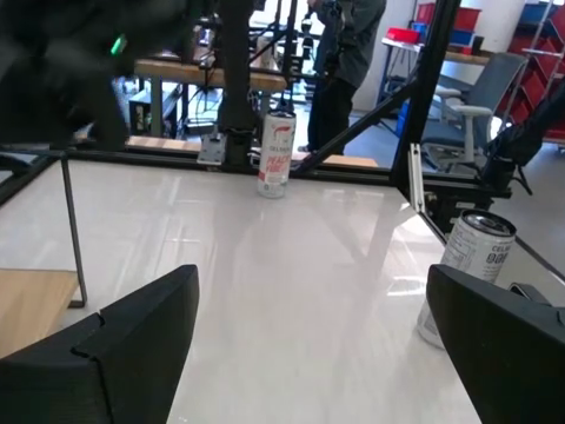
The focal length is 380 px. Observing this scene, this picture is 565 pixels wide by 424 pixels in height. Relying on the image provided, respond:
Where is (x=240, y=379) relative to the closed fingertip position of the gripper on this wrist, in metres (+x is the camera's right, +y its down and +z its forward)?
(-0.051, 0.147, 0.266)

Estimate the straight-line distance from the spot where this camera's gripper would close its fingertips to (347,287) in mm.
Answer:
446

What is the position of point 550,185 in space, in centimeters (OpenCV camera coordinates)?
(253.3, -25.0, 360.4)

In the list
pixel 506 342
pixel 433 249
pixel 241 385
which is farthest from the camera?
pixel 433 249

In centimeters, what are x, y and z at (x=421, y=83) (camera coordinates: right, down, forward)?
(29.0, -26.8, 79.5)

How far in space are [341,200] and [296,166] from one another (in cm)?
15.0

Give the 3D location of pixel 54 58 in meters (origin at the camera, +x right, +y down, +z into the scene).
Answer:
(-0.120, -0.081, 0.199)

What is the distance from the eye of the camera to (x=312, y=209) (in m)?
0.743

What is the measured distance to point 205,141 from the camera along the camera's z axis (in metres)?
0.833

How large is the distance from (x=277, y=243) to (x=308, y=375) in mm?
251

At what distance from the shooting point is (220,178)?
2.643 feet

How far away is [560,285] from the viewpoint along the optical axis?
7.060ft

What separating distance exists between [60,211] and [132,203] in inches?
4.36

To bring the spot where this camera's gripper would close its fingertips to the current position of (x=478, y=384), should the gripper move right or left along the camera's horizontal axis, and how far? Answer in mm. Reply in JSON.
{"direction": "right", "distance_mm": 35}

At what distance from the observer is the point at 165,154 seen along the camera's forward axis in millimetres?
845

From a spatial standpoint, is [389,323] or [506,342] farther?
[389,323]

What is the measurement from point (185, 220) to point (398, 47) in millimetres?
5376

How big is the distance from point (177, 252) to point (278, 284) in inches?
6.07

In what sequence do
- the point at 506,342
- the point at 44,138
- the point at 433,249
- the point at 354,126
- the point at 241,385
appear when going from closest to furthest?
the point at 506,342 < the point at 44,138 < the point at 241,385 < the point at 433,249 < the point at 354,126

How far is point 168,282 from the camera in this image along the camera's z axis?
92 mm

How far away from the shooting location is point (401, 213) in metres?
0.793

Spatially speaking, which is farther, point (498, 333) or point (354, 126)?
point (354, 126)

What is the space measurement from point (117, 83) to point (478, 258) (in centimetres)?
34.9

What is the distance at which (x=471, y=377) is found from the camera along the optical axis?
3.42 inches

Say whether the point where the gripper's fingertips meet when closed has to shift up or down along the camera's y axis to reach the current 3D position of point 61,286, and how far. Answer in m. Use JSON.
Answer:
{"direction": "down", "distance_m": 0.055}

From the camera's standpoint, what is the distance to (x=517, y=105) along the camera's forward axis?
3.667 meters

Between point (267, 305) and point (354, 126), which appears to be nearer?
point (267, 305)
